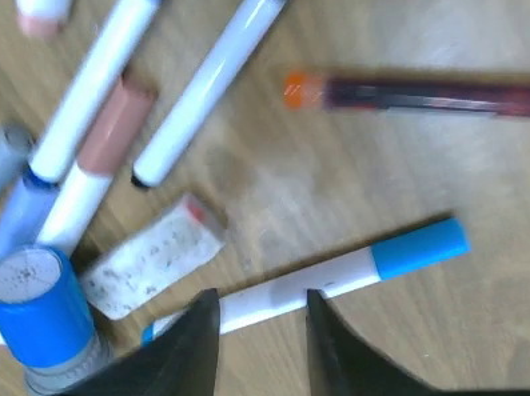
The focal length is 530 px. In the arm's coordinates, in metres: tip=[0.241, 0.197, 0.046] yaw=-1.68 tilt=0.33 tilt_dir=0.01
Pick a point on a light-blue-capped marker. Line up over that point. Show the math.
Light-blue-capped marker: at (407, 252)
Going straight down, the gripper lands at: (268, 235)
Offset right in the picture ~ 0.046 m
Offset up in the picture ~ 0.000 m
Picture right, in the arm's axes = (cos(yaw), sin(yaw)) = (cos(-1.68), sin(-1.68)) = (-0.109, -0.994)
Picture up, in the arm's axes = (-sin(yaw), cos(yaw)) = (0.994, -0.109)
Move = offset right * picture right + offset up * picture up = 0.046 * (-0.109, -0.994) + 0.000 * (0.994, -0.109) = (-0.005, -0.046) m
New position = tip + move = (0.241, 0.197) + (-0.005, -0.046) = (0.236, 0.151) m
Length of the move = sqrt((-0.005)**2 + (-0.046)**2) = 0.046 m
Lined up to begin with (within 0.02 m)? 0.046 >= 0.02, so no
